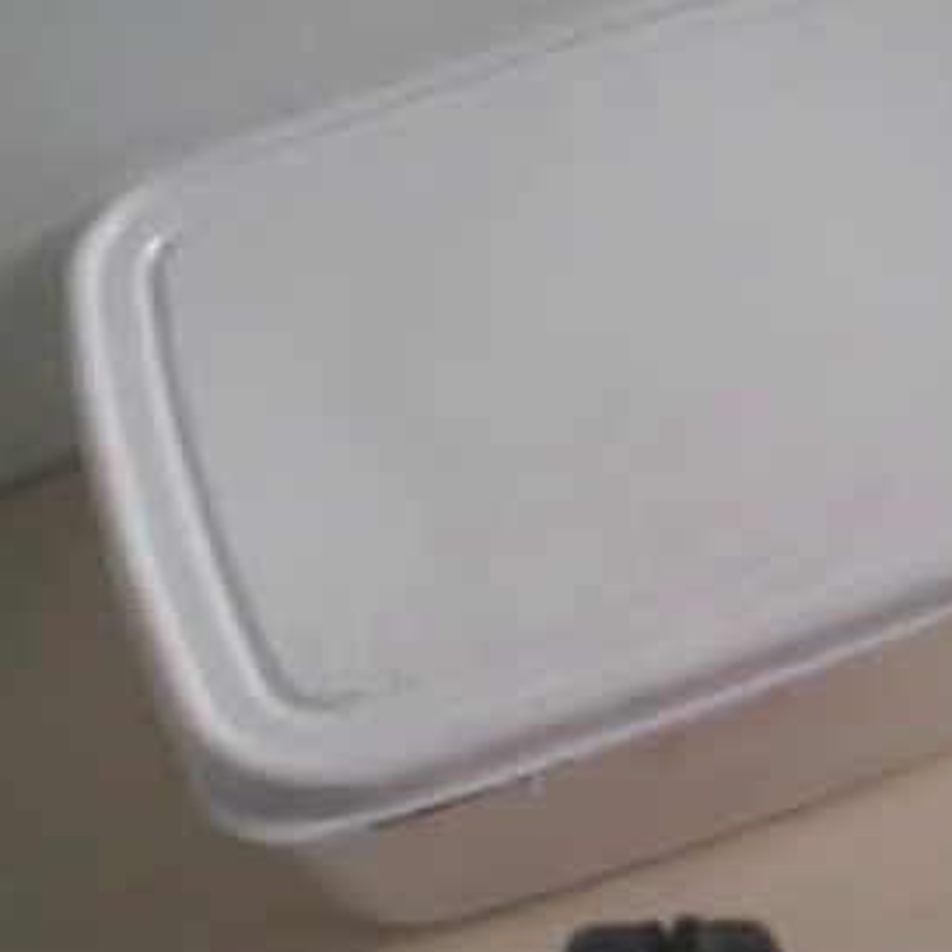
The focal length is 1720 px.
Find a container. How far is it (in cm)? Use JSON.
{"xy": [729, 355], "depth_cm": 25.6}
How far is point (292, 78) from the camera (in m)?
0.28
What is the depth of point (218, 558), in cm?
24.6
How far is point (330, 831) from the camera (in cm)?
22.4
